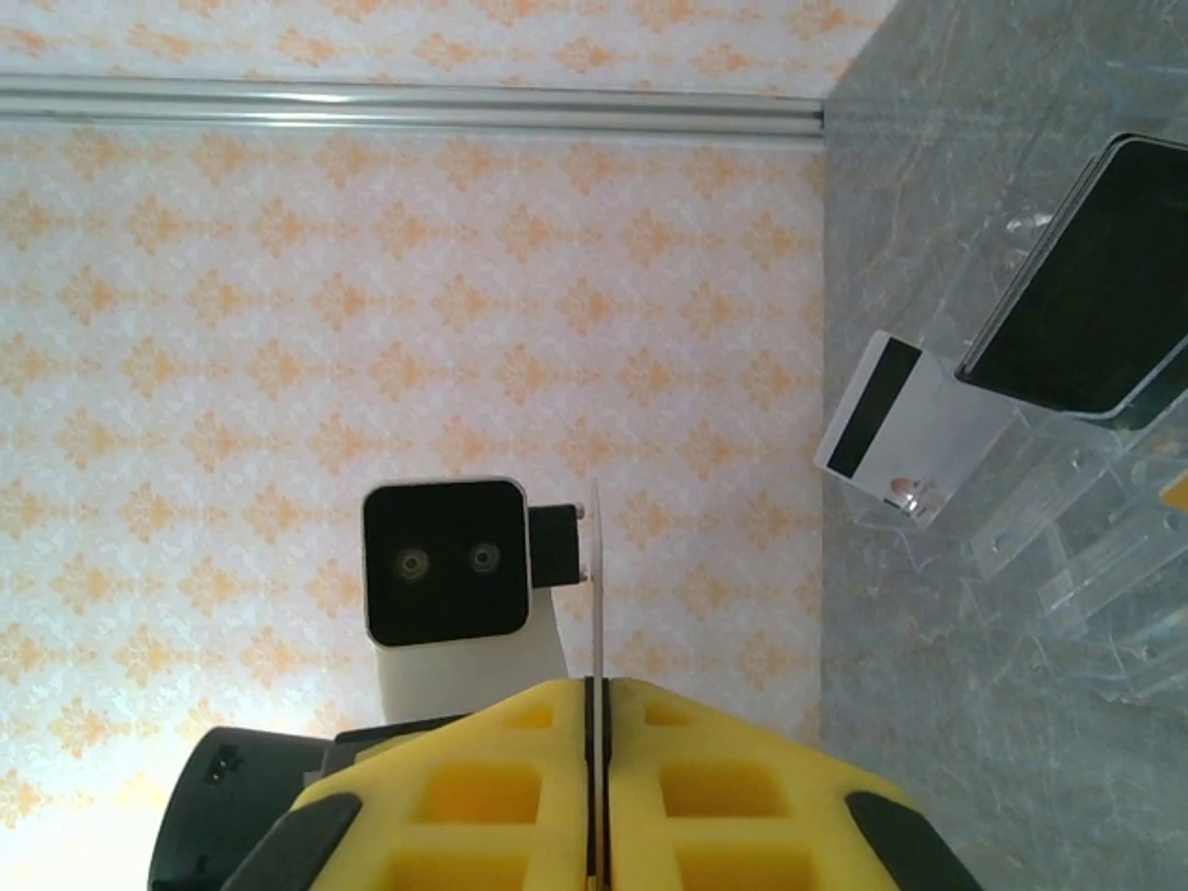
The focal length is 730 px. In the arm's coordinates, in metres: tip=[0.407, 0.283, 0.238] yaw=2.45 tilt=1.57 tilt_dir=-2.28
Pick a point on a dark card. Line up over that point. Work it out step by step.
Dark card: at (1096, 279)
Where the gripper would land: right of the image
Offset right in the image ~ 0.036 m (measured parallel to the ground, though from here the point appears left of the landing spot)
Offset up in the image ~ 0.127 m
Image right, in the arm's axes = (cos(yaw), sin(yaw)) = (cos(2.45), sin(2.45)) = (-0.770, 0.638)
Image up, in the arm's axes = (-sin(yaw), cos(yaw)) = (-0.638, -0.770)
Move = offset right * image right + offset up * image up = 0.036 * (-0.770, 0.638) + 0.127 * (-0.638, -0.770) = (-0.109, -0.075) m
Target = tip + move = (0.407, 0.283) + (-0.109, -0.075) = (0.298, 0.208) m
Length of the move = sqrt((-0.109)**2 + (-0.075)**2) = 0.132 m
Lined up before the move (within 0.02 m)? 0.132 >= 0.02, so no
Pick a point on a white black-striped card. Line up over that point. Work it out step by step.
White black-striped card: at (910, 437)
Where the gripper would land: right of the image
Offset right in the image ~ -0.046 m
Offset up in the image ~ 0.202 m
Image right, in the arm's axes = (cos(yaw), sin(yaw)) = (cos(2.45), sin(2.45)) = (-0.770, 0.638)
Image up, in the arm's axes = (-sin(yaw), cos(yaw)) = (-0.638, -0.770)
Move = offset right * image right + offset up * image up = -0.046 * (-0.770, 0.638) + 0.202 * (-0.638, -0.770) = (-0.093, -0.185) m
Target = tip + move = (0.407, 0.283) + (-0.093, -0.185) = (0.314, 0.098) m
Length of the move = sqrt((-0.093)**2 + (-0.185)**2) = 0.207 m
Lined up before the move (within 0.02 m)? 0.207 >= 0.02, so no
